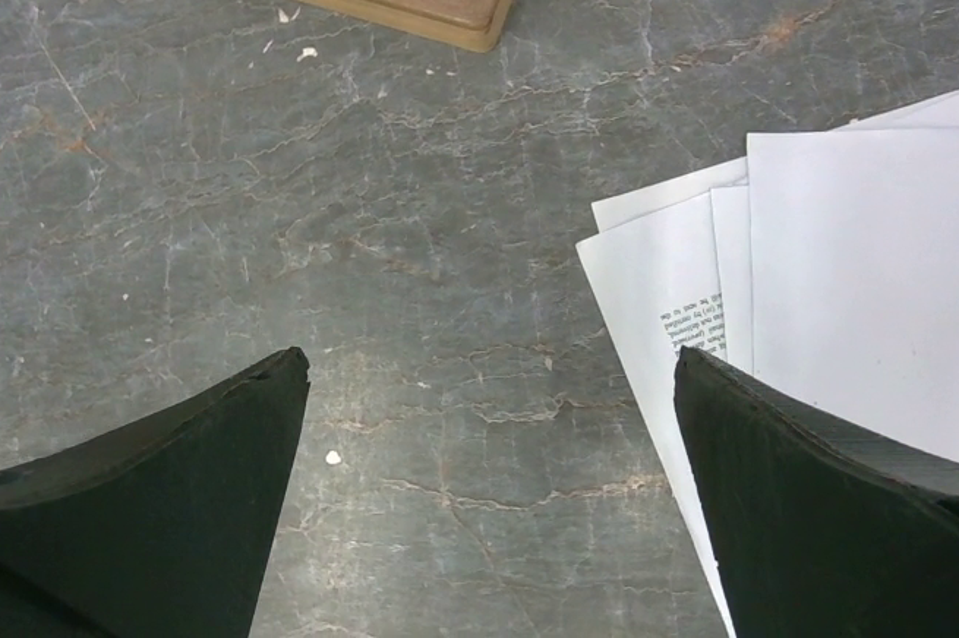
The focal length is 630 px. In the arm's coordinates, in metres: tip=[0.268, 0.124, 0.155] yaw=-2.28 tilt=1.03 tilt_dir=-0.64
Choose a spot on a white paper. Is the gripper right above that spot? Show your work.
White paper: pixel (933, 234)
Spot straight below the gripper: (530, 371)
Error right in the picture ~ 0.180 m
Error up in the picture ~ 0.059 m
Picture right, in the arm's axes = (cos(yaw), sin(yaw)) = (cos(-2.28), sin(-2.28)) = (-0.651, -0.759)
Picture up, in the arm's axes = (-sin(yaw), cos(yaw)) = (0.759, -0.651)
Move = error right * picture right + error up * picture up = 0.180 * (-0.651, -0.759) + 0.059 * (0.759, -0.651) = (-0.072, -0.175) m
Target = tip + move = (0.268, 0.124) + (-0.072, -0.175) = (0.196, -0.051) m
Distance to move = sqrt((-0.072)**2 + (-0.175)**2) = 0.189 m
Lined up (within 0.02 m)? 0.189 >= 0.02, so no
